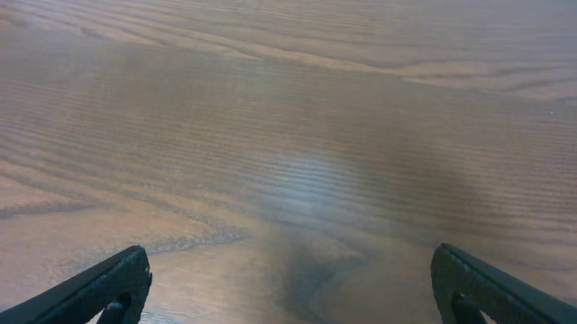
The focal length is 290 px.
**in the picture how much farther away point (208, 31) is than point (516, 172)
Give it in centimetres. Number only.**
8.7

**Give an estimate of the distance between point (228, 63) and point (516, 172). Give it in centimetres. Number only.**
26.9

**what is distance of point (385, 165) to the camera
Give it in centimetres. Number only.**
23.1

**Which is further off, point (166, 120) or point (398, 50)?**
point (398, 50)

